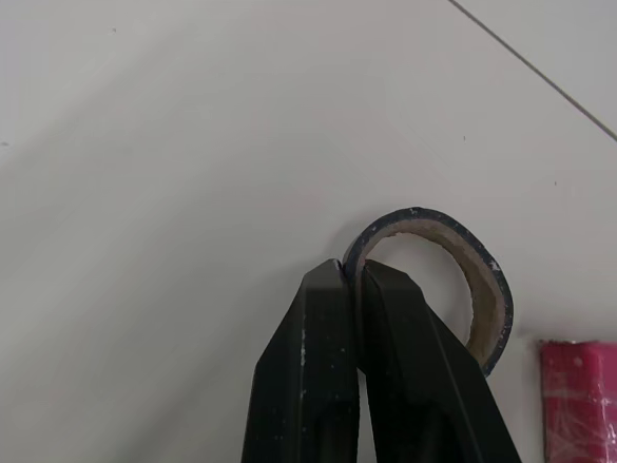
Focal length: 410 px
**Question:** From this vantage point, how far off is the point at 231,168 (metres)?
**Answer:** 0.113 metres

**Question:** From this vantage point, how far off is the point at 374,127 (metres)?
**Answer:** 0.123 metres

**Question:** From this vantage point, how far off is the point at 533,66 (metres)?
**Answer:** 0.143 metres

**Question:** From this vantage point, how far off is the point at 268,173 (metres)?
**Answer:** 0.114 metres

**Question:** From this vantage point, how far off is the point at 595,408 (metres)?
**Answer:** 0.094 metres

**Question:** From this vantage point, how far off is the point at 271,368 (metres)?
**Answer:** 0.064 metres

